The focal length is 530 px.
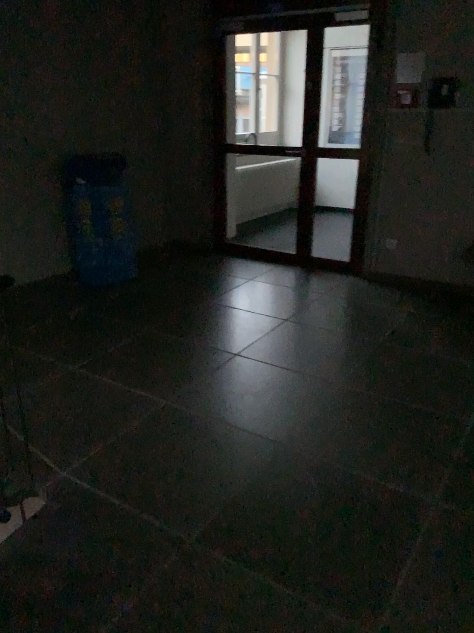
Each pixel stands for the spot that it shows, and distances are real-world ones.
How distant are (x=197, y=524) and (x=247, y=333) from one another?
1.75 meters

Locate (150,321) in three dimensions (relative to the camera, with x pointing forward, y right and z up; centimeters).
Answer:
(379, -61, -9)

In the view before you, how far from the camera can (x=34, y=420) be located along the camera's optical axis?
104 inches

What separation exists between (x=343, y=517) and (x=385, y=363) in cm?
136

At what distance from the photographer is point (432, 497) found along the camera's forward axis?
82.0 inches

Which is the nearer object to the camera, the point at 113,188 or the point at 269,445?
the point at 269,445

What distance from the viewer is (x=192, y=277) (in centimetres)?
474

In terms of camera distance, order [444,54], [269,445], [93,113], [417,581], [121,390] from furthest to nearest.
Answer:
[93,113], [444,54], [121,390], [269,445], [417,581]

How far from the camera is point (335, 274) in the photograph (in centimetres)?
478

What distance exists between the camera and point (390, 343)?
135 inches

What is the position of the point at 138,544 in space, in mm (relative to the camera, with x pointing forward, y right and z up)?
(1884, -349, -836)

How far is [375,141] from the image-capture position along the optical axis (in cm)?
443

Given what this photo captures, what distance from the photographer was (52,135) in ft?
14.0

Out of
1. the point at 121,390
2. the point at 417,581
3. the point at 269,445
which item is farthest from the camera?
the point at 121,390

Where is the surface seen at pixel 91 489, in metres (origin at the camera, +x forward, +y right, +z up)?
(2.11, -0.58, -0.72)

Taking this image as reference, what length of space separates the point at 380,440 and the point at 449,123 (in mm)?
2738

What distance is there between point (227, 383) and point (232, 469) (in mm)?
744

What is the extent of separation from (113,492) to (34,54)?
11.3 feet

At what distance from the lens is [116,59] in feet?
15.4

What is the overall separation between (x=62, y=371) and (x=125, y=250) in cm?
167

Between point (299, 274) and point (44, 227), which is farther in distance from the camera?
point (299, 274)

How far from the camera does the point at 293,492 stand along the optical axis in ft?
6.94

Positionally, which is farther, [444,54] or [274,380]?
[444,54]
